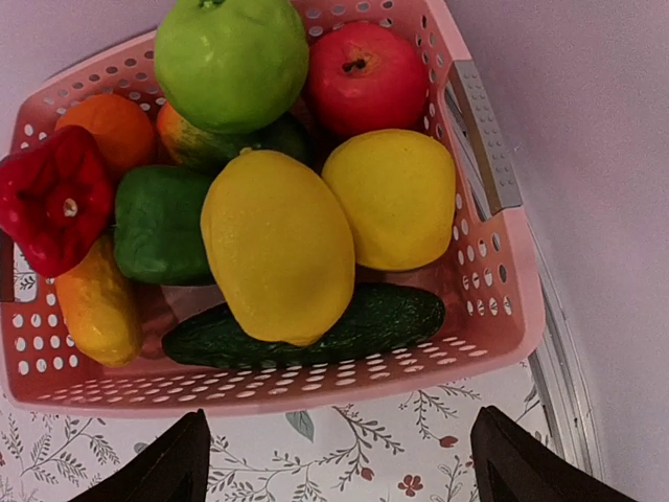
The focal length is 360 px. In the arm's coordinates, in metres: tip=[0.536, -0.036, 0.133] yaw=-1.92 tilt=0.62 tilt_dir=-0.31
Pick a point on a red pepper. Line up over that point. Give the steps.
Red pepper: at (56, 188)
Going straight down, the gripper lands at: (343, 401)
Offset right in the picture ~ -0.135 m
Offset up in the picture ~ 0.090 m
Picture right, in the arm's axes = (cos(yaw), sin(yaw)) = (cos(-1.92), sin(-1.92)) = (-0.342, -0.940)
Picture up, in the arm's axes = (-sin(yaw), cos(yaw)) = (0.940, -0.342)
Move = offset right * picture right + offset up * picture up = -0.135 * (-0.342, -0.940) + 0.090 * (0.940, -0.342) = (0.131, 0.096) m
Target = tip + move = (0.536, -0.036) + (0.131, 0.096) = (0.667, 0.060) m
Length of the move = sqrt(0.131**2 + 0.096**2) = 0.162 m
Lined up before the move (within 0.02 m)? 0.162 >= 0.02, so no
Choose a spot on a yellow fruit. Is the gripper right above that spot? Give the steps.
Yellow fruit: at (277, 237)
Going straight down, the gripper lands at: (343, 401)
Offset right in the picture ~ -0.021 m
Offset up in the picture ~ 0.060 m
Picture right, in the arm's axes = (cos(yaw), sin(yaw)) = (cos(-1.92), sin(-1.92)) = (-0.342, -0.940)
Picture up, in the arm's axes = (-sin(yaw), cos(yaw)) = (0.940, -0.342)
Move = offset right * picture right + offset up * picture up = -0.021 * (-0.342, -0.940) + 0.060 * (0.940, -0.342) = (0.064, -0.001) m
Target = tip + move = (0.536, -0.036) + (0.064, -0.001) = (0.600, -0.037) m
Length of the move = sqrt(0.064**2 + (-0.001)**2) = 0.064 m
Lined up (within 0.02 m)? 0.064 >= 0.02, so no
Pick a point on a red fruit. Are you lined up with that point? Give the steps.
Red fruit: at (368, 83)
Going straight down, the gripper lands at: (343, 401)
Offset right in the picture ~ 0.016 m
Offset up in the picture ~ 0.148 m
Picture right, in the arm's axes = (cos(yaw), sin(yaw)) = (cos(-1.92), sin(-1.92)) = (-0.342, -0.940)
Picture up, in the arm's axes = (-sin(yaw), cos(yaw)) = (0.940, -0.342)
Move = offset right * picture right + offset up * picture up = 0.016 * (-0.342, -0.940) + 0.148 * (0.940, -0.342) = (0.134, -0.066) m
Target = tip + move = (0.536, -0.036) + (0.134, -0.066) = (0.670, -0.102) m
Length of the move = sqrt(0.134**2 + (-0.066)**2) = 0.149 m
Lined up (within 0.02 m)? 0.149 >= 0.02, so no
